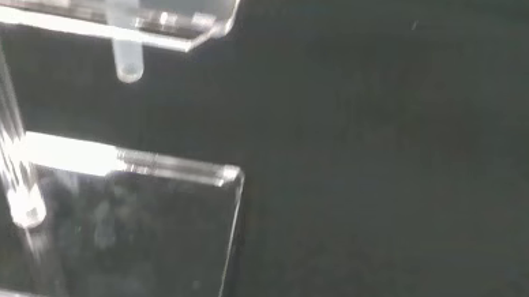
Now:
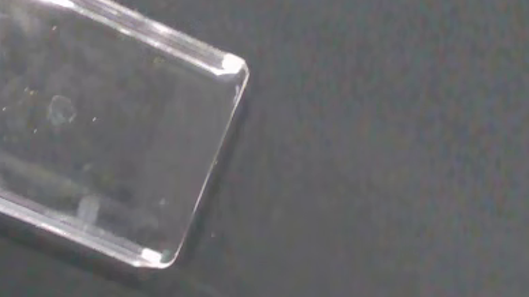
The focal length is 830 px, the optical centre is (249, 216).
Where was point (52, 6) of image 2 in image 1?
[83, 163]
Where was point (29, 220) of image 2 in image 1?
out of view
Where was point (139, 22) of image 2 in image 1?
[151, 160]
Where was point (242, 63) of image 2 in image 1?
[237, 170]
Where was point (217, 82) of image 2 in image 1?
[220, 189]
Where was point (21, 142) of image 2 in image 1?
[78, 266]
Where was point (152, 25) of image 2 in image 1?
[161, 159]
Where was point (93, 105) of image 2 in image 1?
[128, 227]
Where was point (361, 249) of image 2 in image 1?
[366, 289]
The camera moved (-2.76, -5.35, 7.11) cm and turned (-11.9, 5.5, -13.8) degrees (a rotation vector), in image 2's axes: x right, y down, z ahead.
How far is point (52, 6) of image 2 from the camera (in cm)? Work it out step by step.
Same point in image 1: (83, 163)
Lens distortion: small
Without the rotation = (83, 163) rotated by (11.9, -5.5, 13.8) degrees = (30, -68)
Disparity in y = -68 - 6 = -74 px
Pixels from centre = -68 - 216 = -284 px
Depth = (focal length * move down - pixels from centre * move ahead) / disparity = (830 * (-5.35) - (-284) * 7.11) / (-74) = (-4440.5 - (-2019.24)) / (-74) = -2421.26 / (-74) = 32.7 cm
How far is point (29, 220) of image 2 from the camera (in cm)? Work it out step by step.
Same point in image 1: out of view, so can't triangulate
Depth: about 30.3 cm
